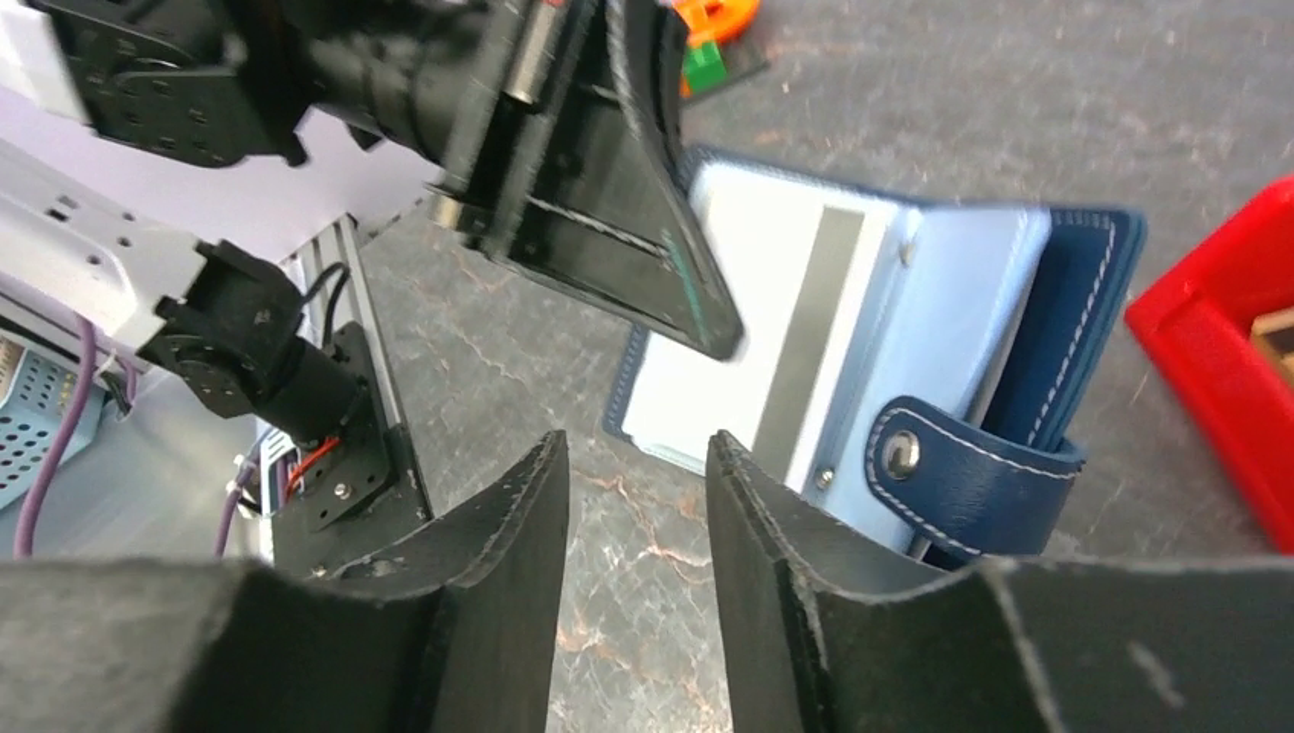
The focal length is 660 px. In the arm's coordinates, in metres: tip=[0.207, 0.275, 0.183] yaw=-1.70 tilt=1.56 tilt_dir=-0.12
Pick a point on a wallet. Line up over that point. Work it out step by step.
Wallet: pixel (931, 457)
Spot straight below the gripper: (810, 647)
Error right in the image ≈ 0.060 m
Error up in the image ≈ -0.010 m (measured parallel to the ground, though from here the point appears above the landing spot)
Image right, in the arm's axes = (cos(yaw), sin(yaw)) = (cos(-1.70), sin(-1.70)) = (-0.129, -0.992)
Image up, in the arm's axes = (-sin(yaw), cos(yaw)) = (0.992, -0.129)
Move = error right × image right + error up × image up = 0.060 × (-0.129, -0.992) + (-0.010) × (0.992, -0.129) = (-0.018, -0.058) m
Target = tip + move = (0.207, 0.275) + (-0.018, -0.058) = (0.189, 0.217) m
Length of the move = √((-0.018)² + (-0.058)²) = 0.061 m
Lined up before the move (within 0.02 m)? 0.061 ≥ 0.02, so no
